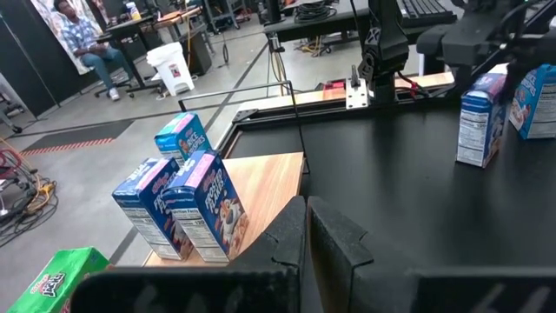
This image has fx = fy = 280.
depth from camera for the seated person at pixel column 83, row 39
391.3cm
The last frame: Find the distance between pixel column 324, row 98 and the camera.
74.5cm
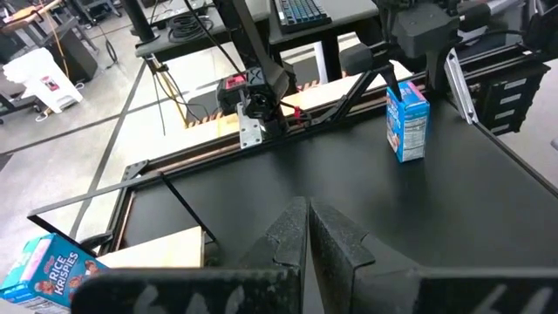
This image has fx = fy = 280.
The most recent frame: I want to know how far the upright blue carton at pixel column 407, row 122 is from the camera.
44.3cm
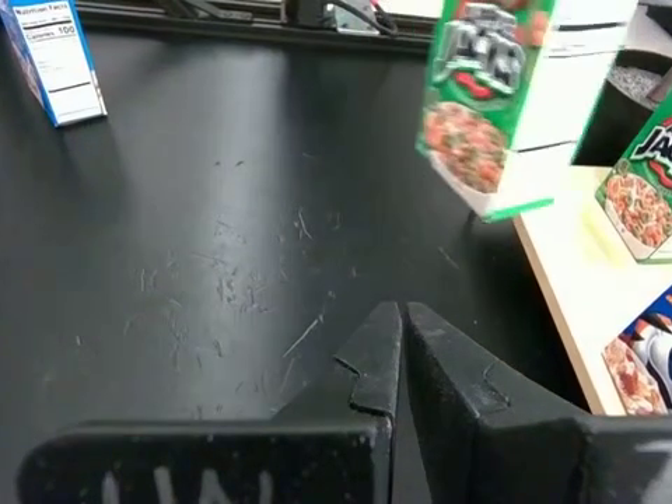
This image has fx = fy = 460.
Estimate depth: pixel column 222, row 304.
31.5cm
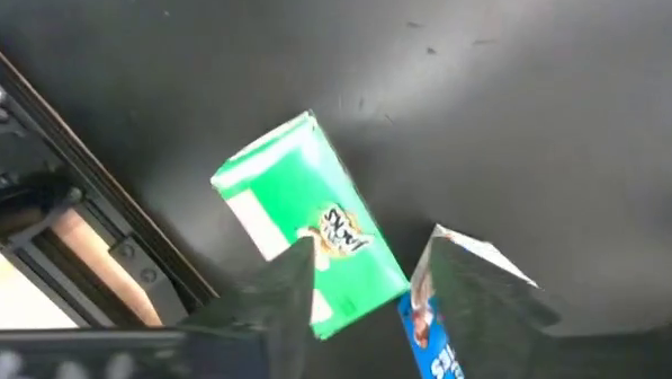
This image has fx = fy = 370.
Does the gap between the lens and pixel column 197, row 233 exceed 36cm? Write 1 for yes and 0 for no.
0
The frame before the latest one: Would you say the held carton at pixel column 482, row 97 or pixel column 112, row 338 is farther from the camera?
pixel column 112, row 338
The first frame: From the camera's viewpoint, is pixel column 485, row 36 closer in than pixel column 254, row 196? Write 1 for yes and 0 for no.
1
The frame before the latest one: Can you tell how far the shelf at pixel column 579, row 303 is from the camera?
28.6cm
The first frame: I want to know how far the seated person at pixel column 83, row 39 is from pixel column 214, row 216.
482.2cm
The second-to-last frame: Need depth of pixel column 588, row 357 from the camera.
26.2cm
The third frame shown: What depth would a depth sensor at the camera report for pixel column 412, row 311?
9.8cm
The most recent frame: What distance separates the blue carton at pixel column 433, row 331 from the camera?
20.8cm
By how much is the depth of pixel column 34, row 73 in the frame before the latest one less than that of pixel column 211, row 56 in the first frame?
436.2cm
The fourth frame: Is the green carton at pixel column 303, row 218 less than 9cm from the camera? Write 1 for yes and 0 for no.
0
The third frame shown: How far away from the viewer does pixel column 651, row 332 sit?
22.6cm
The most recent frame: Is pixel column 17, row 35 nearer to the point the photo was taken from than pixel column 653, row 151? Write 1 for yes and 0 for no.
1
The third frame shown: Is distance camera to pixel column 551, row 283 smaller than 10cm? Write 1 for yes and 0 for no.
0
